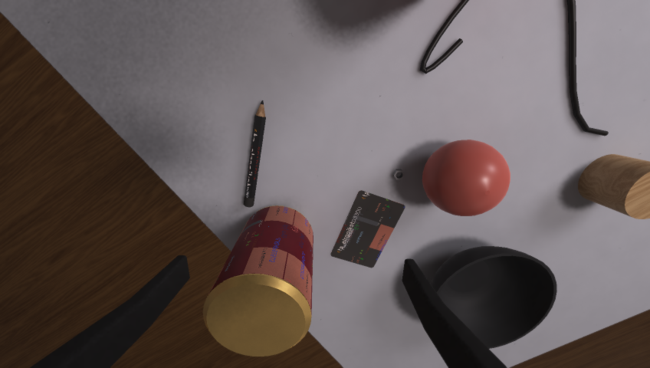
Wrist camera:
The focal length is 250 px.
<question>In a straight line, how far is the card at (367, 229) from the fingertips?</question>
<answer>6.4 inches.</answer>
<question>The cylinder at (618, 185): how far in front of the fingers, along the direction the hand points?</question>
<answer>4.4 inches.</answer>
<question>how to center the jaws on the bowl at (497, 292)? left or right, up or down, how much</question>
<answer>8.6 inches to the right / 5.3 inches down.</answer>
